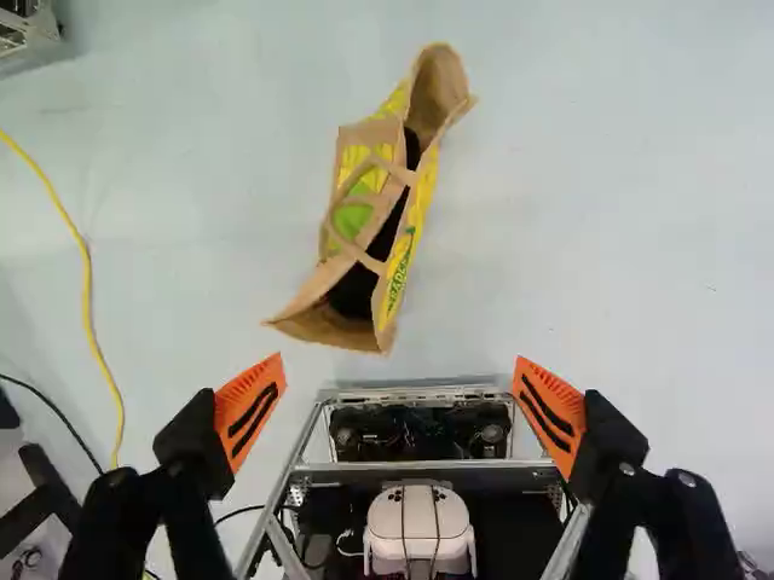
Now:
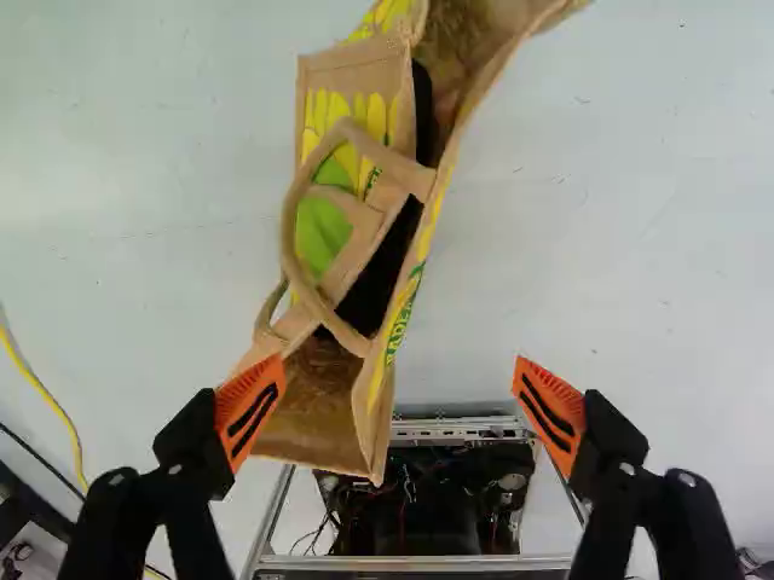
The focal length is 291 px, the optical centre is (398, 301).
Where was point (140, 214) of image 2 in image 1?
[223, 223]
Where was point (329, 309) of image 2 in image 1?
[361, 251]
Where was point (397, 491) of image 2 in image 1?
[398, 442]
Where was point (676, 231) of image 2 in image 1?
[594, 233]
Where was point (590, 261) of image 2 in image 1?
[536, 256]
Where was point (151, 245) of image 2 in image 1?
[226, 245]
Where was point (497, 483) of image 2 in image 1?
[480, 436]
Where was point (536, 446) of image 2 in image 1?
[512, 407]
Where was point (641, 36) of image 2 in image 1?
[546, 111]
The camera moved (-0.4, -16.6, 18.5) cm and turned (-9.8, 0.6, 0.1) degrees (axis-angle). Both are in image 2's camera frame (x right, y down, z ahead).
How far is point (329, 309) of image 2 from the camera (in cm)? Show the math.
Match in image 1: (361, 251)
Lens distortion: small
Corrected for the turn = (361, 251) rotated by (9.8, -0.6, -0.1) degrees = (356, 198)
Disparity in y = 198 - 309 = -111 px
Pixels from centre = 198 - 301 = -103 px
Depth = (focal length * move down - pixels from centre * move ahead) / disparity = (291 * (-16.6) - (-103) * 18.5) / (-111) = (-4830.6 - (-1905.5)) / (-111) = -2925.1 / (-111) = 26.4 cm
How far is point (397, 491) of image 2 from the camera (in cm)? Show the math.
Match in image 1: (398, 442)
Lens distortion: small
Corrected for the turn = (398, 442) rotated by (9.8, -0.6, -0.1) degrees = (395, 385)
Disparity in y = 385 - 491 = -106 px
Pixels from centre = 385 - 301 = 84 px
Depth = (focal length * move down - pixels from centre * move ahead) / disparity = (291 * (-16.6) - 84 * 18.5) / (-106) = (-4830.6 - 1554) / (-106) = -6384.6 / (-106) = 60.2 cm
